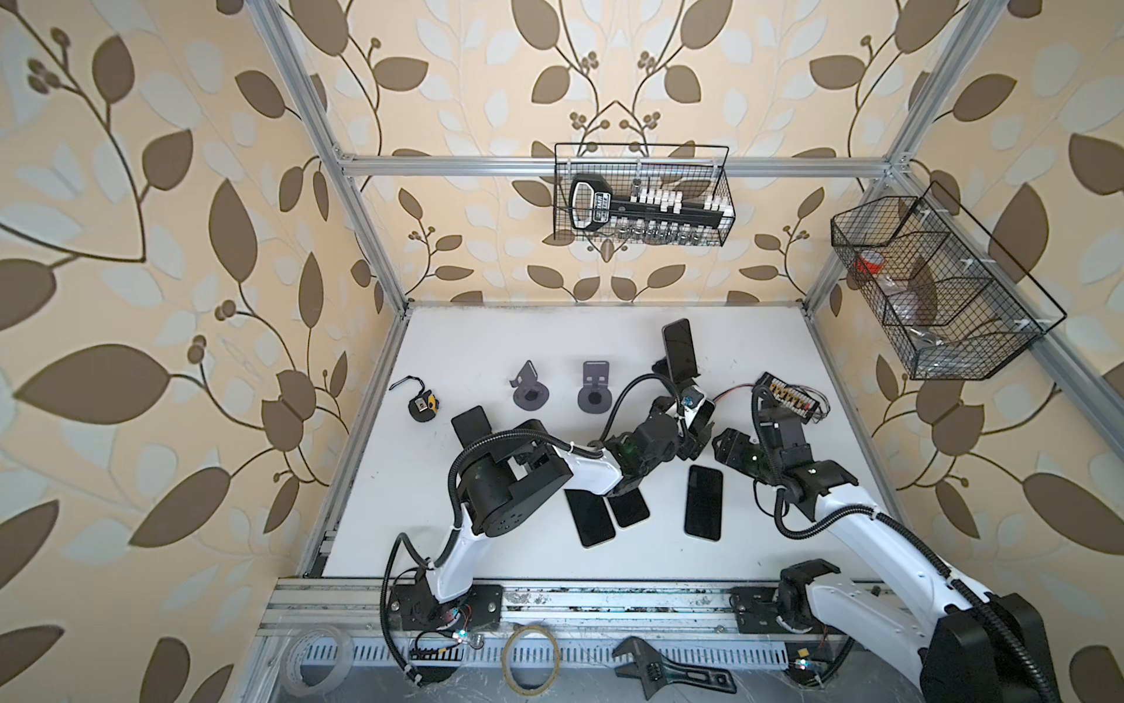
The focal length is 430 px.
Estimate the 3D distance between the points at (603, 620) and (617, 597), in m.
0.045
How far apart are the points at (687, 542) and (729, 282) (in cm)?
70.4
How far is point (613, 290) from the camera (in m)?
1.236
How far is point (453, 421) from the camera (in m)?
0.870
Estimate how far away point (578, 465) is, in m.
0.582
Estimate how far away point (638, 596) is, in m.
0.774
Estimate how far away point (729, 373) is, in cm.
107.9
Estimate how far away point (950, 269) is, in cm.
76.1
